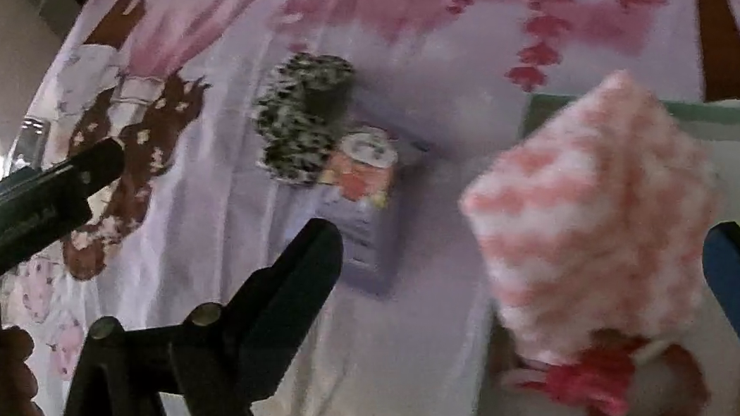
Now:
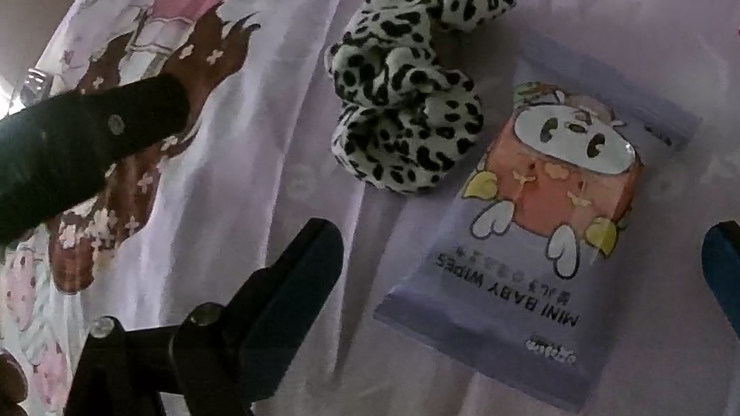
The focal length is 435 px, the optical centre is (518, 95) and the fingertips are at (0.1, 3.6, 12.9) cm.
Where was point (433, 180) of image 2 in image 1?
[309, 177]
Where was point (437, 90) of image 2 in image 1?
[306, 128]
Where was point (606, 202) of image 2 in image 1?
[381, 183]
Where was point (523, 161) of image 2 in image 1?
[345, 163]
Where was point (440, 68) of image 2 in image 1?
[307, 116]
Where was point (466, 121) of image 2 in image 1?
[323, 143]
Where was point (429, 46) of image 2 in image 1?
[302, 103]
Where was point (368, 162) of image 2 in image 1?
[276, 169]
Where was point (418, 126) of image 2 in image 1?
[299, 147]
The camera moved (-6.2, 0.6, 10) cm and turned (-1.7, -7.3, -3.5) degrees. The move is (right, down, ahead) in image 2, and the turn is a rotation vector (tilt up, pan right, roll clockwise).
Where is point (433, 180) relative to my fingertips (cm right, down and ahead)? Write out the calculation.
Same point in image 1: (309, 177)
Lens distortion: too large to triangulate
Depth ≈ 12.8 cm
Right of the camera = (x − centre x) × depth ÷ focal length = (433 − 518) × 12.8 ÷ 435 = -2.5 cm
Down from the camera = (y − centre y) × depth ÷ focal length = (180 − 95) × 12.8 ÷ 435 = 2.5 cm
Offset = (right, down, depth) − fingertips = (-2.5, 2.5, 12.8) − (0.1, 3.6, 12.9) = (-2.6, -1.1, -0.1) cm
Would closing now pinch that exact spot? maybe
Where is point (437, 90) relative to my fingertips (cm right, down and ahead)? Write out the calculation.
Same point in image 1: (306, 128)
Lens distortion: too large to triangulate
Depth ≈ 12.3 cm
Right of the camera = (x − centre x) × depth ÷ focal length = (437 − 518) × 12.3 ÷ 435 = -2.3 cm
Down from the camera = (y − centre y) × depth ÷ focal length = (90 − 95) × 12.3 ÷ 435 = -0.1 cm
Offset = (right, down, depth) − fingertips = (-2.3, -0.1, 12.3) − (0.1, 3.6, 12.9) = (-2.4, -3.7, -0.6) cm
Would closing now pinch that exact spot? no
